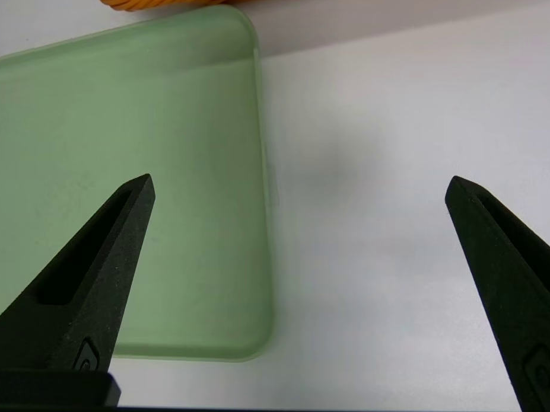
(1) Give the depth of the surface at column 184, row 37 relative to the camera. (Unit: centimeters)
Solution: roughly 31.3 centimetres
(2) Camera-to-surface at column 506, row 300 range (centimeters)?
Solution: roughly 8.7 centimetres
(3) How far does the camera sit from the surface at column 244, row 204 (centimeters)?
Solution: roughly 29.7 centimetres
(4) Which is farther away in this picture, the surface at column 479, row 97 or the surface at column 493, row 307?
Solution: the surface at column 479, row 97
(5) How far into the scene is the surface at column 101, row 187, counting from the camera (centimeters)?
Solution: roughly 32.8 centimetres
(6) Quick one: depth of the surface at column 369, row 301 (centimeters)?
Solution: roughly 27.3 centimetres
